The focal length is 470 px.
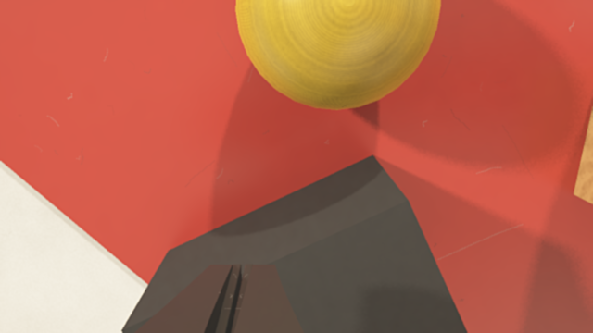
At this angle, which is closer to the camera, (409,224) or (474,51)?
(409,224)

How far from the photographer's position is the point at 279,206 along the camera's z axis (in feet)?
0.552

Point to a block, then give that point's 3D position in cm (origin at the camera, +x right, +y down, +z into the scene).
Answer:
(326, 258), at (0.8, 2.5, 12.6)

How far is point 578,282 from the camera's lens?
189 mm

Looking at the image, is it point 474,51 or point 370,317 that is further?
point 474,51

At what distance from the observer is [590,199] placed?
0.556 ft

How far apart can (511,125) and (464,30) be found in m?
0.039

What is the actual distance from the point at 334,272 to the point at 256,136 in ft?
0.212

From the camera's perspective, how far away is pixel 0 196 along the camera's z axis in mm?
178

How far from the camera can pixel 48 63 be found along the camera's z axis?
0.164 metres

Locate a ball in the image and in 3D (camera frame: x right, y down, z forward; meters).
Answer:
[336,46], at (0.010, -0.028, 0.111)

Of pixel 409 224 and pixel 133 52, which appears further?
pixel 133 52

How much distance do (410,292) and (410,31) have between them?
0.069 metres

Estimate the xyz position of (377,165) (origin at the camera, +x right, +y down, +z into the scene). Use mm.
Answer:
(28, 0, 161)

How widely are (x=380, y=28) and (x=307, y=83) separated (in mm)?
23

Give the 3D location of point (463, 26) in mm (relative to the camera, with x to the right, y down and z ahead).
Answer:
(58, -49, 164)

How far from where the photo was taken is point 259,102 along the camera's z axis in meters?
0.169

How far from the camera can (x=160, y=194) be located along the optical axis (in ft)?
0.580

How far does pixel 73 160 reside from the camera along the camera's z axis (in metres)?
0.173
